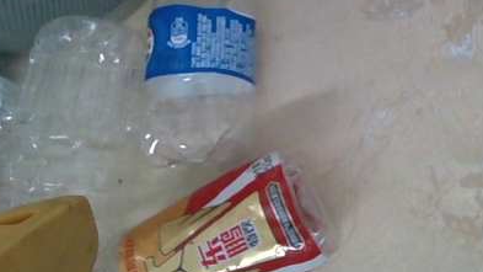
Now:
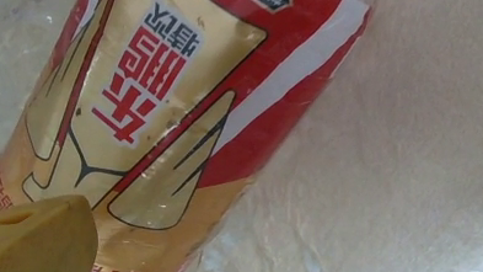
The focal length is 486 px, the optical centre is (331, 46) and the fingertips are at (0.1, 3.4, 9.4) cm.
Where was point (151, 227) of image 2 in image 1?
out of view
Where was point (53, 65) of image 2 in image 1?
[186, 211]
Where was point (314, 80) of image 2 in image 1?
out of view
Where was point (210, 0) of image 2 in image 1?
[271, 231]
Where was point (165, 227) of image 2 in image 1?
out of view
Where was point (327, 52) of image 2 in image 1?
[301, 270]
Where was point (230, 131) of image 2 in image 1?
out of view
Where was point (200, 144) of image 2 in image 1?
out of view
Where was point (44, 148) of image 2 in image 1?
[165, 247]
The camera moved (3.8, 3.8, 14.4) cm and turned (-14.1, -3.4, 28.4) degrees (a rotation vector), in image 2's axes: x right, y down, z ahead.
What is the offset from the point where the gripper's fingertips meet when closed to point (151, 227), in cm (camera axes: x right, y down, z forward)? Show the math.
Same point in image 1: out of view, so can't triangulate
Depth by eye ≈ 10.4 cm
Right of the camera = (x - centre x) × depth / focal length = (151 - 331) × 10.4 / 486 = -3.9 cm
Down from the camera = (y - centre y) × depth / focal length = (227 - 46) × 10.4 / 486 = 3.9 cm
From the fingertips = (right, down, depth) - fingertips = (-3.9, 3.9, 10.4) - (0.1, 3.4, 9.4) = (-4.0, 0.5, 1.0) cm
If I closed now, would that point be between the fingertips? maybe
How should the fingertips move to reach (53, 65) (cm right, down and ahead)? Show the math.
Same point in image 1: (186, 211)
Lens distortion: small
With the camera's turn undone = (186, 211) rotated by (14.1, 3.4, -28.4) degrees = (285, 127)
Shift in x = 285 - 53 = 232 px
Pixels from centre = 285 - 331 = -46 px
Depth = (focal length × move right - pixels from centre × move ahead) / shift = (486 × 3.8 - (-46) × 14.4) / 232 = (1846.8 - (-662.4)) / 232 = 2509.2 / 232 = 10.8 cm
Right of the camera = (x - centre x) × depth / focal length = (53 - 331) × 10.8 / 486 = -6.2 cm
Down from the camera = (y - centre y) × depth / focal length = (65 - 46) × 10.8 / 486 = 0.4 cm
From the fingertips = (right, down, depth) - fingertips = (-6.2, 0.4, 10.8) - (0.1, 3.4, 9.4) = (-6.3, -3.0, 1.4) cm
If I closed now, would that point be between the fingertips? no
